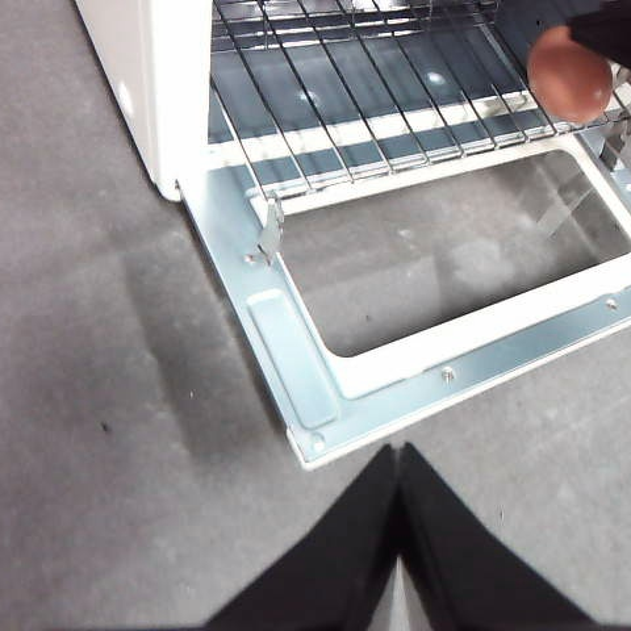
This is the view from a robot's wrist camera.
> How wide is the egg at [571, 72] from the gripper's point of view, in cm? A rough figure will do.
Approximately 5 cm.
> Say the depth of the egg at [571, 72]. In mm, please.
That's 316 mm.
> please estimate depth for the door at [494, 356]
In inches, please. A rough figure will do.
That's 13 in.
